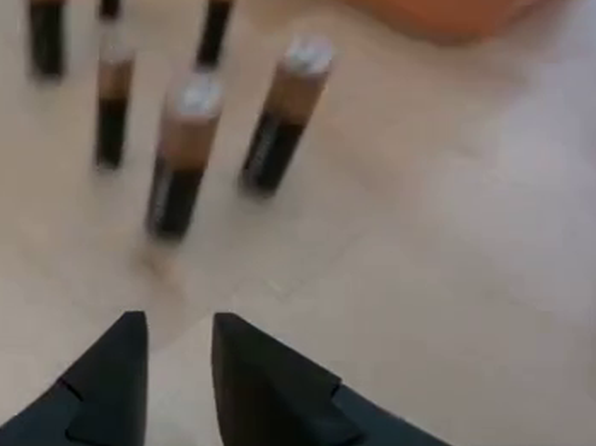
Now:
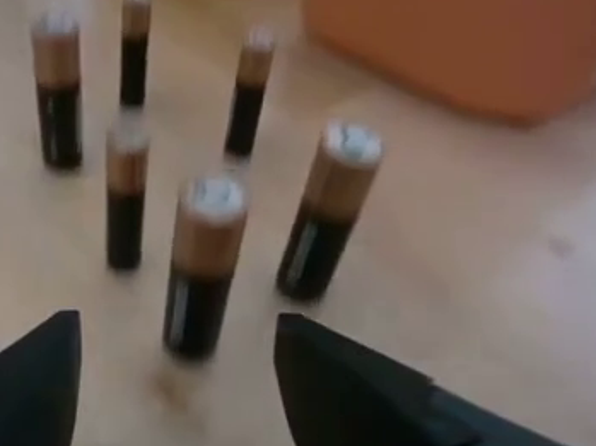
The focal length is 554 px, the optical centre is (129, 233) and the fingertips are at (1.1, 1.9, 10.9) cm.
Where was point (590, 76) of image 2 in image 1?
out of view
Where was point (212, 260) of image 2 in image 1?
[192, 153]
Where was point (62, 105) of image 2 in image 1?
[51, 16]
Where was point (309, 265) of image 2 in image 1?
[268, 161]
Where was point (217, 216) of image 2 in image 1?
[198, 115]
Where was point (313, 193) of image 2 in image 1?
[273, 99]
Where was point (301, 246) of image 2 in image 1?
[262, 145]
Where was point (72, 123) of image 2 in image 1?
[59, 34]
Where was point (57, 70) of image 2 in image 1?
out of view
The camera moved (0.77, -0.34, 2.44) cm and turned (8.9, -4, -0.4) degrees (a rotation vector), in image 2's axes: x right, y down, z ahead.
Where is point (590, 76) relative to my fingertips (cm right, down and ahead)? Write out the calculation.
In image 1: out of view, so can't triangulate
Depth ≈ 19.4 cm
Right of the camera ≈ 16.3 cm
Down from the camera ≈ -5.6 cm
Offset = (right, down, depth) - fingertips = (16.3, -5.6, 19.4) - (1.1, 1.9, 10.9) = (15.2, -7.5, 8.5) cm
Between the fingers? no
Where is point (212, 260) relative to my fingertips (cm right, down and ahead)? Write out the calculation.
In image 1: (192, 153)
Lens distortion: small
Without the rotation = (192, 153) rotated by (-8.9, 4, 0.4) degrees = (231, 240)
Shift in y = 240 - 260 = -20 px
Pixels from centre = 240 - 233 = 7 px
Depth = (focal length * move down - pixels from centre * move ahead) / shift = (554 * (-0.34) - 7 * 2.44) / (-20) = (-188.36 - 17.08) / (-20) = -205.44 / (-20) = 10.3 cm
Right of the camera = (x - centre x) * depth / focal length = (212 - 129) * 10.3 / 554 = 1.5 cm
Down from the camera = (y - centre y) * depth / focal length = (260 - 233) * 10.3 / 554 = 0.5 cm
Offset = (right, down, depth) - fingertips = (1.5, 0.5, 10.3) - (1.1, 1.9, 10.9) = (0.4, -1.4, -0.6) cm
Between the fingers? maybe
